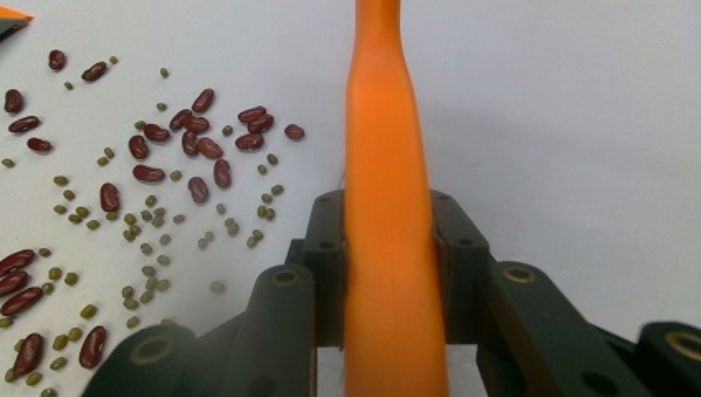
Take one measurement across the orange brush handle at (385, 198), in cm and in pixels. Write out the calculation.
Physical span ≈ 1.9 cm
Edges: (346, 200), (429, 197)
Span in pixels = √((429 - 346)² + (200 - 197)²) = 83 px
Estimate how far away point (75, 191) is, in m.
0.178
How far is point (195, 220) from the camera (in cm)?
16.7
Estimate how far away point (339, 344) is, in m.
0.079
